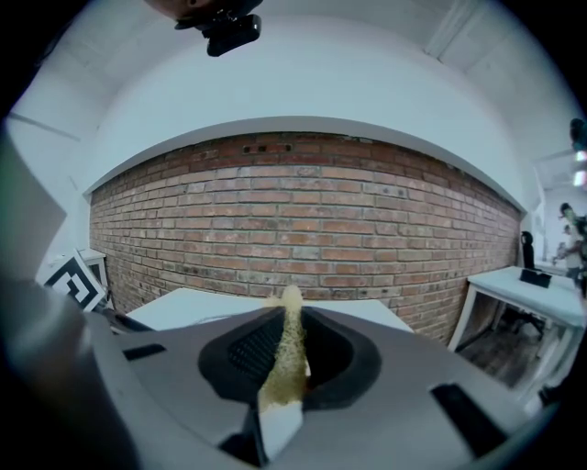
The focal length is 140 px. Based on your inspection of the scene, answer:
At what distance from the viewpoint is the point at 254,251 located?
1.885 ft

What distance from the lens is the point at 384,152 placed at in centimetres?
54.0

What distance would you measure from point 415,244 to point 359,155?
504 mm

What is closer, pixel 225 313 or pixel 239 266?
pixel 225 313

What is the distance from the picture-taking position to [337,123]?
438 millimetres

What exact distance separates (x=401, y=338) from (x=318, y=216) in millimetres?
532

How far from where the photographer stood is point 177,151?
0.575 m

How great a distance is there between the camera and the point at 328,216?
0.560m

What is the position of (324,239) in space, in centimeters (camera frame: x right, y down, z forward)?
(12.0, 1.0, 56.4)

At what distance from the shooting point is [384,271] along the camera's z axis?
558mm

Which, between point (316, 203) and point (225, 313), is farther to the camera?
point (316, 203)

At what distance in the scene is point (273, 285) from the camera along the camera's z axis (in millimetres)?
576

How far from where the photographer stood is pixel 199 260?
0.585 meters

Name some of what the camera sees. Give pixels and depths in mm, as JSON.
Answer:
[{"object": "sponge", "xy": [286, 353], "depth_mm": 89}]

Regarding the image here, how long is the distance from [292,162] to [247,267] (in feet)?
1.624

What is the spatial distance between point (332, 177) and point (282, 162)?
0.229 m

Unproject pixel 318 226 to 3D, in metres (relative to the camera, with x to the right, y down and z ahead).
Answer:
(0.097, -0.043, 0.563)
